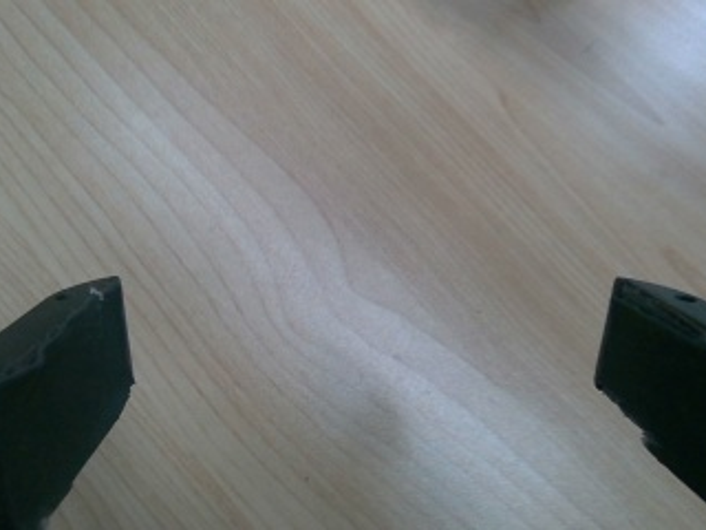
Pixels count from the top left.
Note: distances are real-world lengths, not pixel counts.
| line length the spot at <60, 184> to the spot at <182, 193> | 1.6 inches. |
| the spot at <583, 330> distance from lens | 7.1 inches. |
| depth to the spot at <484, 182> | 7.6 inches. |
| the spot at <676, 173> z distance from camera | 8.4 inches. |
| nearer the camera, the spot at <565, 96> or the spot at <182, 193> | The spot at <182, 193>. |
